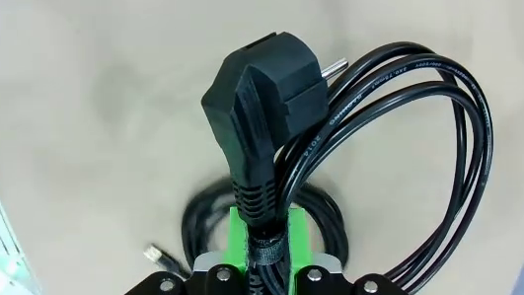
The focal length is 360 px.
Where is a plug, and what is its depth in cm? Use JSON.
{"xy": [265, 97], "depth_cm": 10.8}
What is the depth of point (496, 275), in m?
0.34
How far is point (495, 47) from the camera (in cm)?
25.1
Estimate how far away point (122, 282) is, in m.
0.33
